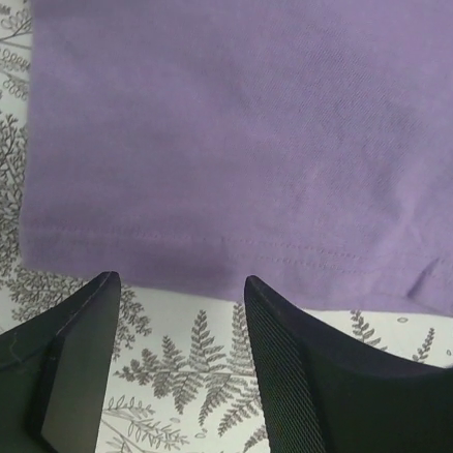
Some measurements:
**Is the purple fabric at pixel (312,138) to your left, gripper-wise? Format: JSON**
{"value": false}

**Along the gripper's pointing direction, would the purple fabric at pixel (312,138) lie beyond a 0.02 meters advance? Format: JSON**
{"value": true}

